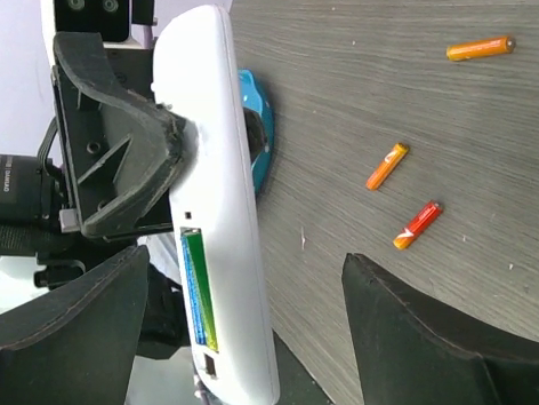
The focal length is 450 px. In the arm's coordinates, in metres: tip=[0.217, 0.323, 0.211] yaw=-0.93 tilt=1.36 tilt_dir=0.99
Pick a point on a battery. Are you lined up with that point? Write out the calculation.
Battery: at (432, 209)
Going straight down, the gripper lands at: (244, 258)
Error right in the picture ≈ -0.057 m, after correcting for the viewing angle (in raw pixels, the point is right of the landing spot)
Error up in the picture ≈ 0.060 m
Picture right, in the arm's axes = (cos(yaw), sin(yaw)) = (cos(-0.93), sin(-0.93)) = (0.598, -0.802)
Picture up, in the arm's axes = (-sin(yaw), cos(yaw)) = (0.802, 0.598)
Move = error right × picture right + error up × picture up = -0.057 × (0.598, -0.802) + 0.060 × (0.802, 0.598) = (0.014, 0.082) m
Target = tip + move = (0.217, 0.323) + (0.014, 0.082) = (0.231, 0.405) m
Length of the move = √(0.014² + 0.082²) = 0.083 m
Lined up (within 0.02 m)? 0.083 ≥ 0.02, so no
